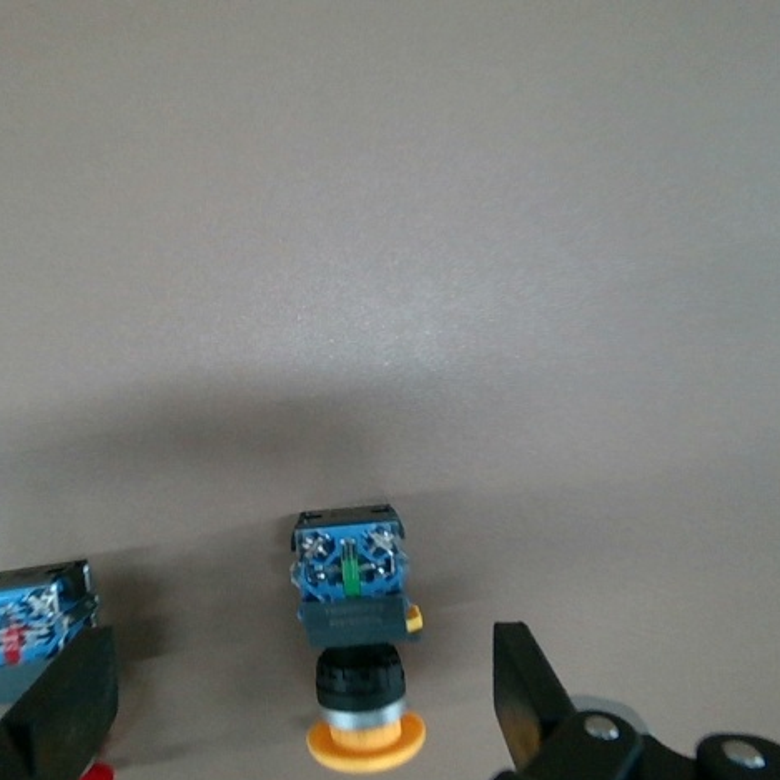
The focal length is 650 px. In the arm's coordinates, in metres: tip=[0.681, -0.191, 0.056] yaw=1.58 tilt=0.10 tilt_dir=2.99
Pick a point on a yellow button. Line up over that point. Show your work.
Yellow button: pixel (353, 639)
Where the gripper would land: (308, 592)
Offset right in the picture ≈ 0.014 m
Offset up in the picture ≈ -0.014 m
Picture right, in the arm's axes = (cos(yaw), sin(yaw)) = (cos(1.58), sin(1.58)) = (-0.009, 1.000)
Picture up, in the arm's axes = (-sin(yaw), cos(yaw)) = (-1.000, -0.009)
Move = offset right · picture right + offset up · picture up = 0.014 · (-0.009, 1.000) + (-0.014) · (-1.000, -0.009) = (0.014, 0.014) m
New position = tip + move = (0.681, -0.191) + (0.014, 0.014) = (0.695, -0.177) m
Distance to move = √(0.014² + 0.014²) = 0.01980 m
Lined up before the move (within 0.02 m)? 0.01980 < 0.02, so yes
